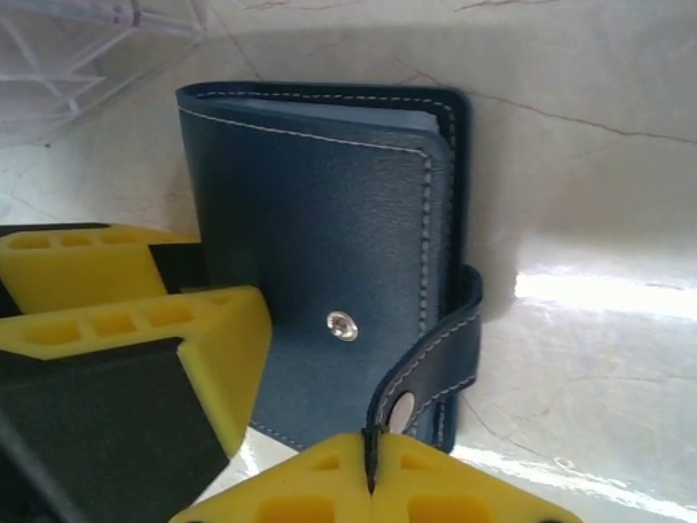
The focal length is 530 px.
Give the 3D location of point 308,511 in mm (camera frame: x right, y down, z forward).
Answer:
(-5, 34, 70)

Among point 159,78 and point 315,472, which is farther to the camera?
point 159,78

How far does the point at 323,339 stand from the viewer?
0.451ft

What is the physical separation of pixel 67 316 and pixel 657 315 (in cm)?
12.8

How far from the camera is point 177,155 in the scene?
0.534 ft

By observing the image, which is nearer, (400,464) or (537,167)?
(400,464)

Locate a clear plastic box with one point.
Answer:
[48, 38]

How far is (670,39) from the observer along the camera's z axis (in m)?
0.092

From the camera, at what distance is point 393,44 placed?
116 millimetres

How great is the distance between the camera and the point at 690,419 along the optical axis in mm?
119

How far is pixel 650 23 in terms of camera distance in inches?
3.63

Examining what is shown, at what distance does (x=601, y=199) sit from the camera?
0.109 meters

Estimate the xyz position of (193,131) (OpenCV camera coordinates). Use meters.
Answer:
(-0.038, -0.032, 0.130)

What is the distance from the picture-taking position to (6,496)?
0.102 metres

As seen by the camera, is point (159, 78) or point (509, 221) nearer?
point (509, 221)

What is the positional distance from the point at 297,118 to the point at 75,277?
8.3 centimetres

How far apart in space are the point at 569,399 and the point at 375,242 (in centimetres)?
6.7
